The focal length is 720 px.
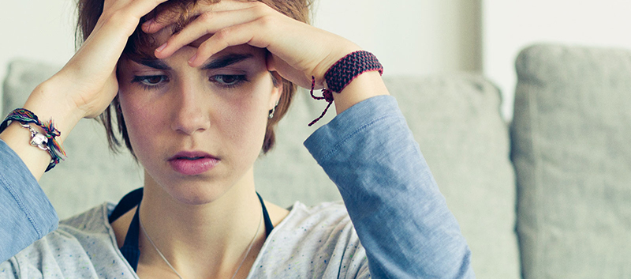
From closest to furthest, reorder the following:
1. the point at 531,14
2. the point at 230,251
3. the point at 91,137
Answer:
the point at 230,251
the point at 91,137
the point at 531,14

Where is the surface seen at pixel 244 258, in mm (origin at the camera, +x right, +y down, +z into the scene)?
(-95, 158, 955)

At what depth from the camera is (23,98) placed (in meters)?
1.33

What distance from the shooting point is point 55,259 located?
90 centimetres

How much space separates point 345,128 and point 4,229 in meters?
0.35

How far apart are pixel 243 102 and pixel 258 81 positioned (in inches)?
1.4

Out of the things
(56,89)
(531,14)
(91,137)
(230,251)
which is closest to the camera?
(56,89)

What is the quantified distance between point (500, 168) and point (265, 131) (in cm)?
68

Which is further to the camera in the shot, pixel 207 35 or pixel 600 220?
pixel 600 220

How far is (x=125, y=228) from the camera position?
1012 mm

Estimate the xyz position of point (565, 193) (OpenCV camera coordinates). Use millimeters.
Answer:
(489, 106, 1454)

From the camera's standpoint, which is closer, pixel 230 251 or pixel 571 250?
pixel 230 251

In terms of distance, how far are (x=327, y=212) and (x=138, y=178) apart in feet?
1.67

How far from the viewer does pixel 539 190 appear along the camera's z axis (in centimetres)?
146

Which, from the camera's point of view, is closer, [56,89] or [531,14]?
[56,89]

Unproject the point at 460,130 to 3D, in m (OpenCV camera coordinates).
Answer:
(0.29, -0.02, 1.46)

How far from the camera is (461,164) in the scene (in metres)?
1.44

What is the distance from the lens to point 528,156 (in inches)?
58.8

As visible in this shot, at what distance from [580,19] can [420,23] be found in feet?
1.36

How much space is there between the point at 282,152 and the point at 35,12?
1.07m

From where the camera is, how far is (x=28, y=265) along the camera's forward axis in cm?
88

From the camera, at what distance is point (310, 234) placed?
961mm

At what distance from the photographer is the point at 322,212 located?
1012 mm
